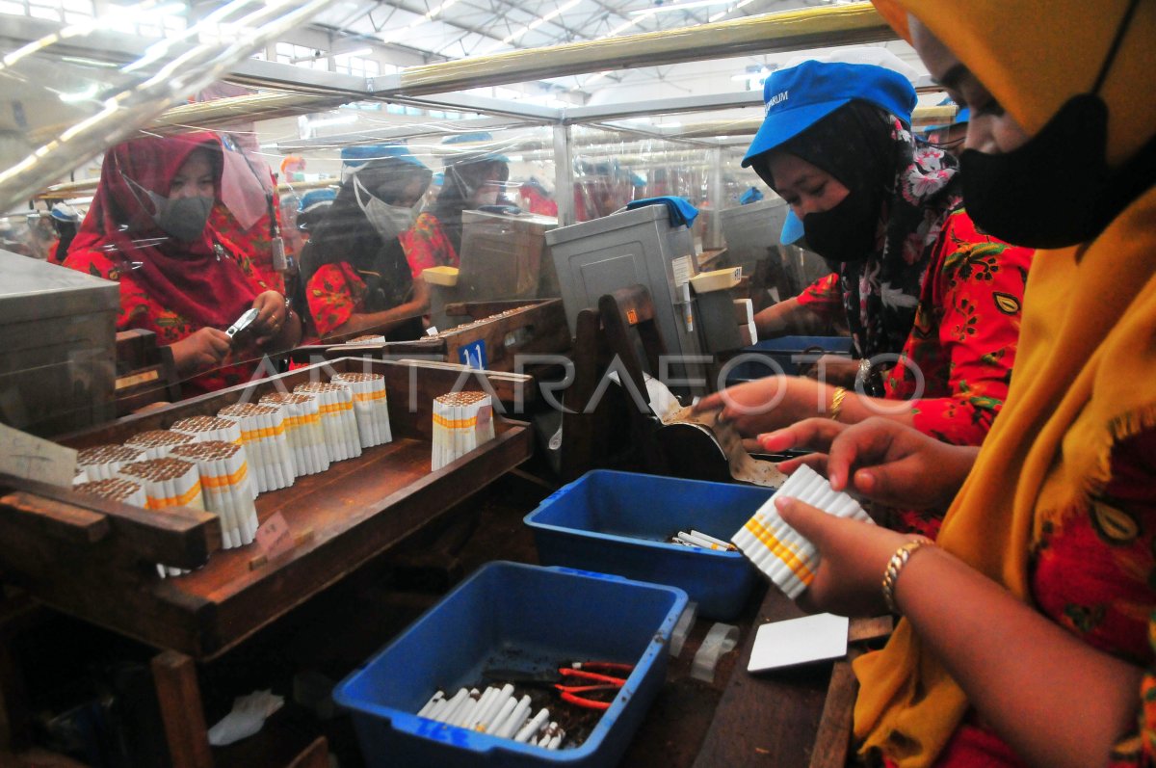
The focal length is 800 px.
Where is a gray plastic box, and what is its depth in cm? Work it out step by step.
Position in the image: (625, 267)
Edge pixels: (555, 229), (697, 336)
Size in pixels = √((697 - 555)² + (336 - 229)²) = 178 px
Actual size ≈ 32.2 cm
Distance from the camera = focal length · actual size / size in pixels = 800 · 32.2 / 178 = 144.7 cm
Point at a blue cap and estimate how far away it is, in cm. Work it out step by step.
Position in the image: (823, 97)
Edge pixels: (763, 119), (906, 79)
Size in pixels = √((906 - 763)² + (119 - 79)²) = 148 px
Actual size ≈ 16.9 cm
Distance from the camera = focal length · actual size / size in pixels = 800 · 16.9 / 148 = 91.4 cm
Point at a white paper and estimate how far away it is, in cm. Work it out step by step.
Position in the image: (799, 642)
Edge pixels: (750, 653), (846, 629)
Size in pixels = √((846 - 750)² + (653 - 629)²) = 99 px
Actual size ≈ 10.0 cm
Distance from the camera = focal length · actual size / size in pixels = 800 · 10.0 / 99 = 80.8 cm
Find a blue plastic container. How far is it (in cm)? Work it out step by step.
Position in the image: (645, 527)
Edge pixels: (530, 514), (753, 567)
Size in pixels = √((753 - 530)² + (567 - 514)²) = 229 px
Actual size ≈ 30.4 cm
Distance from the camera = focal length · actual size / size in pixels = 800 · 30.4 / 229 = 106.2 cm
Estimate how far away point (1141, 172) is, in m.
0.43
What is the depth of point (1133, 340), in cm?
40.6
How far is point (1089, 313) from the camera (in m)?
0.45
